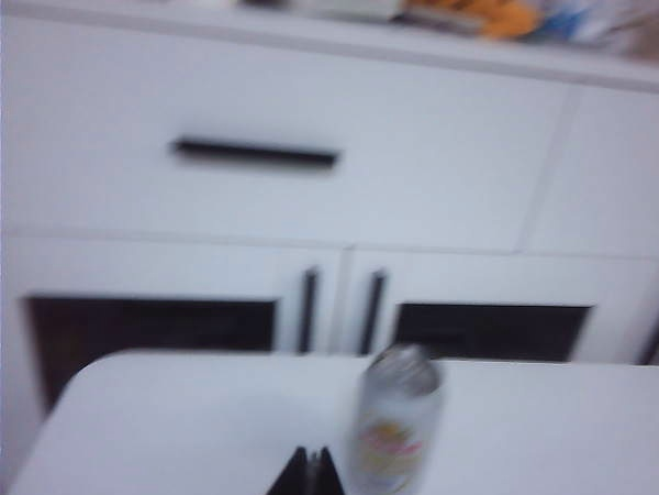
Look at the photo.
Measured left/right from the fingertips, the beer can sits 35 millimetres to the right.
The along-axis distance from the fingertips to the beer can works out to 190 millimetres.
